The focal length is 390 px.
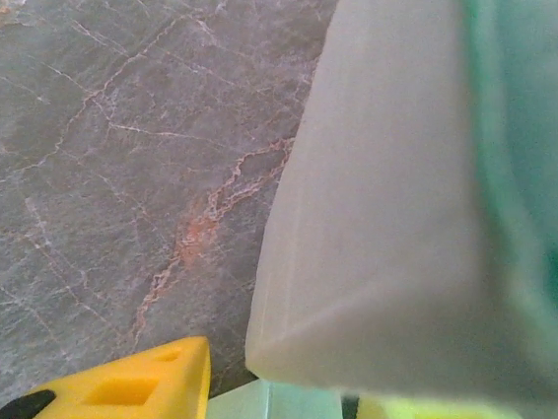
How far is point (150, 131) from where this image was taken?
12.0 cm

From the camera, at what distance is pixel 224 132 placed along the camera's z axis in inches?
4.96

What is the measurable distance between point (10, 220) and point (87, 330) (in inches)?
1.44

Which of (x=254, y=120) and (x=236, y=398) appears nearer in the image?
(x=236, y=398)

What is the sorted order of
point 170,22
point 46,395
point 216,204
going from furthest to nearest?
point 170,22
point 216,204
point 46,395

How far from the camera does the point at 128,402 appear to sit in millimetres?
74

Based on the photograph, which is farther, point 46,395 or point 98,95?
point 98,95

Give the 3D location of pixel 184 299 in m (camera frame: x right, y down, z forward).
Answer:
(-0.025, 0.024, 0.103)

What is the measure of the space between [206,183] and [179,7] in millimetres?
75

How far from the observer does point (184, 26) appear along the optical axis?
0.140 metres

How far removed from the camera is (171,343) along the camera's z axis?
8.5cm

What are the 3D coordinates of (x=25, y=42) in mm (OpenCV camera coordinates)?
(-83, -55, 123)

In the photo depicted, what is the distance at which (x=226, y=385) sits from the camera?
0.097 m

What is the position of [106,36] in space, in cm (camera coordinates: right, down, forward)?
(-6.0, -6.0, 13.1)

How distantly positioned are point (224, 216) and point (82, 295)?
1.69 inches

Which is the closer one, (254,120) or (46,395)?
(46,395)

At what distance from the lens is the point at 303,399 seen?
0.097m

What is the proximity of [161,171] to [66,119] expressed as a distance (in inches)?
1.31

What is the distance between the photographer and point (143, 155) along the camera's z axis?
0.382 ft

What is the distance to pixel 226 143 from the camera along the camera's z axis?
124 millimetres

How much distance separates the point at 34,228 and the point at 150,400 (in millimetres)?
65

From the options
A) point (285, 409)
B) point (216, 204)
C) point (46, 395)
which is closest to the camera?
point (46, 395)

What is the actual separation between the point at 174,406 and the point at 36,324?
50 millimetres
